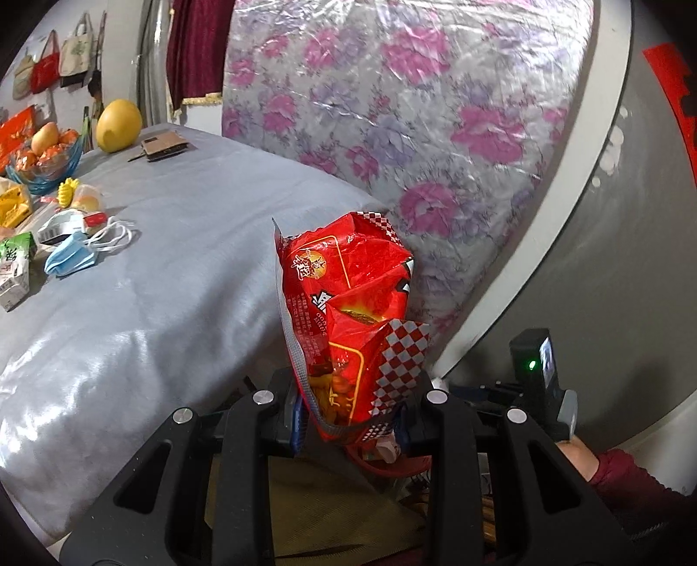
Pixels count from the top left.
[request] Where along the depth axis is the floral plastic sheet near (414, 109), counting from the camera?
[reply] around 36.3 cm
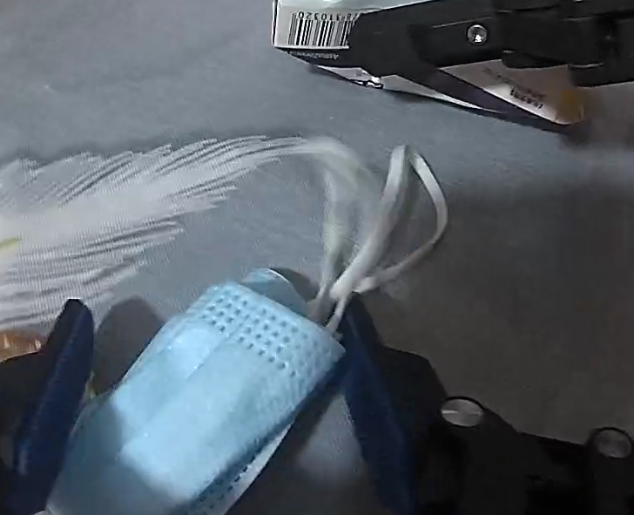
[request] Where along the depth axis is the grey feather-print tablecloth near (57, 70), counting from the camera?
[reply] around 17.3 cm
